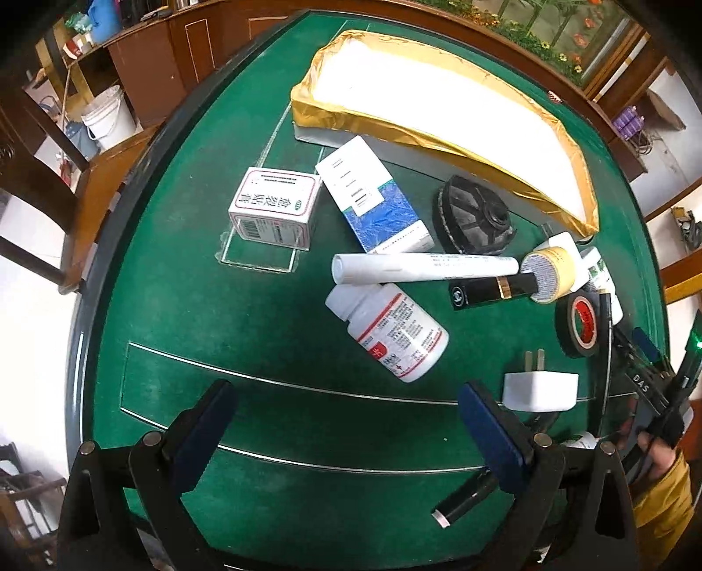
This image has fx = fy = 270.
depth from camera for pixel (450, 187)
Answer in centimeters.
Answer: 17.0
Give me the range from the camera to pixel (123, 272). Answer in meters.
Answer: 0.143
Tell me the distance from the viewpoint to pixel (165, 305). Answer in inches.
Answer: 5.6
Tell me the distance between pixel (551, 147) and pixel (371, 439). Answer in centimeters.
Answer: 38.3
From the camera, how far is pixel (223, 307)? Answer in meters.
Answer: 0.149
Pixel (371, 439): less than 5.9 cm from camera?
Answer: No.
